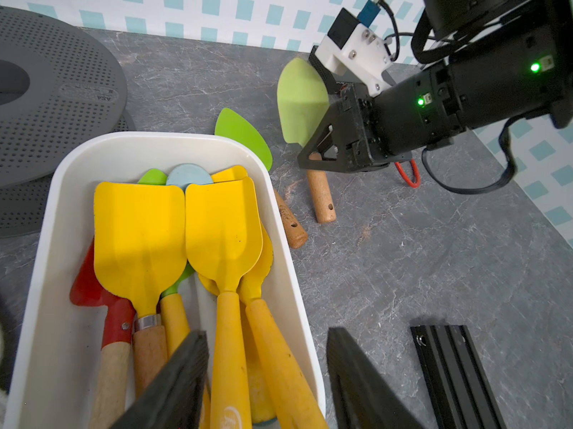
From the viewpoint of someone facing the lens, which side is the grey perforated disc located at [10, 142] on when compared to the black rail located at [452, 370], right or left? right
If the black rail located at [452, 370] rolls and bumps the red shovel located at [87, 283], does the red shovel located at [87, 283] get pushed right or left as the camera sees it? left
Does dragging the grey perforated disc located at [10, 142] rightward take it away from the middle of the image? no
